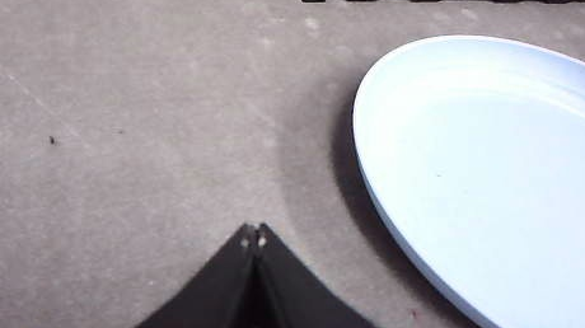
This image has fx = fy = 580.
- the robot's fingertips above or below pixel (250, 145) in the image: Below
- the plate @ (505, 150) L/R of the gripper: Right
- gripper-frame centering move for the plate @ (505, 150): 0.126 metres to the right; 0.041 metres down
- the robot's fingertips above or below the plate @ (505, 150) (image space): Below
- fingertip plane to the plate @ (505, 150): 0.153 metres
